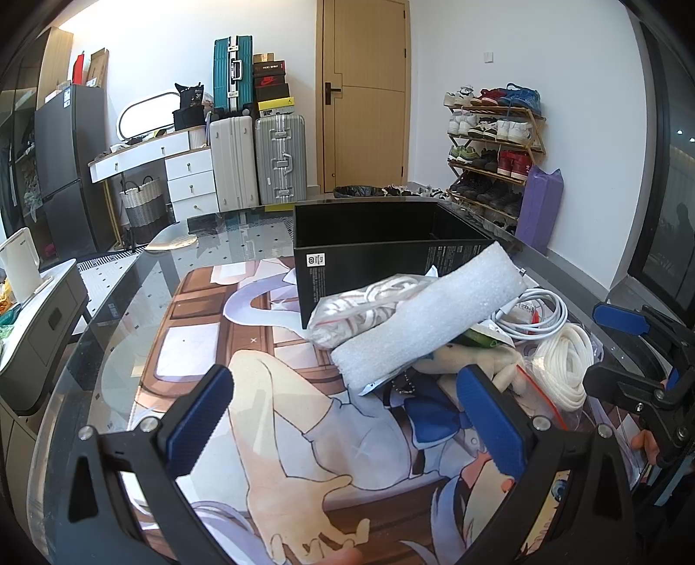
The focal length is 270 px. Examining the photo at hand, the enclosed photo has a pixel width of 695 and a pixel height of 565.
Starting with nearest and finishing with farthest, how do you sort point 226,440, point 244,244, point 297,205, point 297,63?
1. point 226,440
2. point 297,205
3. point 244,244
4. point 297,63

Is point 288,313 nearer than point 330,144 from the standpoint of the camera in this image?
Yes

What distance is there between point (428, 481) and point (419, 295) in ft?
0.35

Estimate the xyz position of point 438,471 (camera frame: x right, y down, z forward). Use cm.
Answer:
(5.3, 10.4, 12.0)

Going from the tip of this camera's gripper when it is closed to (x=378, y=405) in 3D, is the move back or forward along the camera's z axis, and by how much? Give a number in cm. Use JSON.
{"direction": "forward", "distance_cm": 3.2}

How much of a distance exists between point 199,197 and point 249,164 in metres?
0.43

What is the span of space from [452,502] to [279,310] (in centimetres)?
21.0

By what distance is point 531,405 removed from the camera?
0.486 ft

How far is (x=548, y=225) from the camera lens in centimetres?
118.3

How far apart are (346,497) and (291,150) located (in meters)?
1.89

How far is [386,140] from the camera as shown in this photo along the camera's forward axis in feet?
7.56

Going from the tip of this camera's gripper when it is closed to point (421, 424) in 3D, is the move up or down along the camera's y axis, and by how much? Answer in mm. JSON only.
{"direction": "down", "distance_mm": 51}

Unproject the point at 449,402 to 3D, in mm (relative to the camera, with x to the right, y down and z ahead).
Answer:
(71, 77, 161)

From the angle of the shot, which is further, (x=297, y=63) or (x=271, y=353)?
(x=297, y=63)

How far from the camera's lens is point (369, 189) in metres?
1.38

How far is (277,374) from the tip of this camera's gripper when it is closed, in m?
0.08

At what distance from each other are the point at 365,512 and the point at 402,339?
0.10 metres

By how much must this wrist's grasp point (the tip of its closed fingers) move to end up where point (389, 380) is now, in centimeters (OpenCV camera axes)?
(3.0, 2.7, 3.9)

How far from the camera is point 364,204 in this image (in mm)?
284

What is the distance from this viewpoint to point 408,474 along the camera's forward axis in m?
0.12

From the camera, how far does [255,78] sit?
1.39 metres

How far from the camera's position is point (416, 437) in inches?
5.55

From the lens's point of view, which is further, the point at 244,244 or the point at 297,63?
the point at 297,63

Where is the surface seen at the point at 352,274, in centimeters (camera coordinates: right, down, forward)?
(0.5, -1.1, 20.0)

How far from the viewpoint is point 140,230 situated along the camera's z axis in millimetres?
1515

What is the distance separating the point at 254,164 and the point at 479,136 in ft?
4.88

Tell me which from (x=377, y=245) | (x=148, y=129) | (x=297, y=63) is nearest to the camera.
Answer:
(x=377, y=245)
